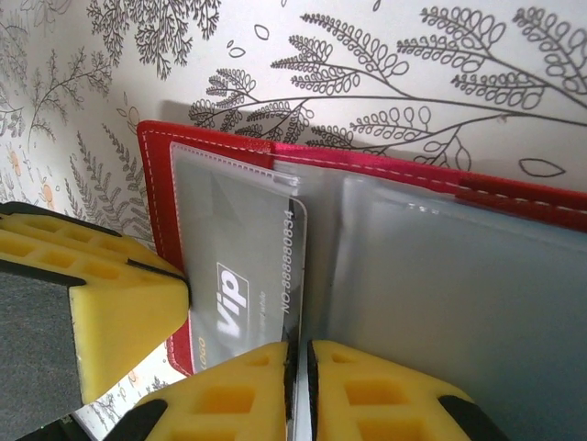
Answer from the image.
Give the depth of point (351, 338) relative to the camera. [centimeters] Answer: approximately 8.4 cm
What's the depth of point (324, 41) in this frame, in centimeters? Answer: approximately 8.1 cm
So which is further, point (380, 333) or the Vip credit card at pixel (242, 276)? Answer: the Vip credit card at pixel (242, 276)
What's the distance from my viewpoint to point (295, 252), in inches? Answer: approximately 3.3 in
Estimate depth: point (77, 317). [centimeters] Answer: approximately 9.4 cm
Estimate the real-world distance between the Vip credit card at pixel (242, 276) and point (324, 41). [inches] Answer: approximately 2.5 in
